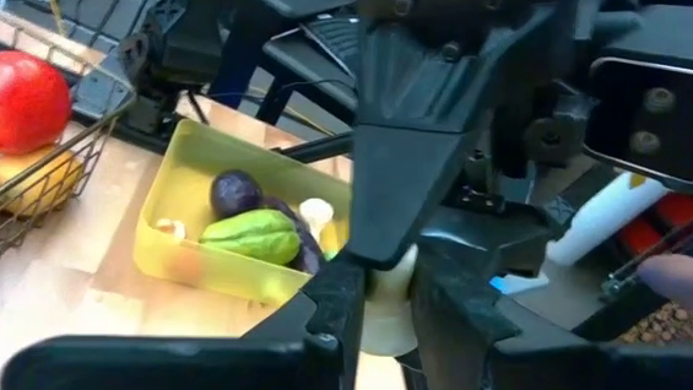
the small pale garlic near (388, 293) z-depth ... 9.7 cm
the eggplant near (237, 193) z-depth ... 44.3 cm
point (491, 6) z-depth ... 10.5 cm
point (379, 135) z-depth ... 10.7 cm
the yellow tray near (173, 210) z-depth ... 43.0 cm
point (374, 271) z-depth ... 9.5 cm
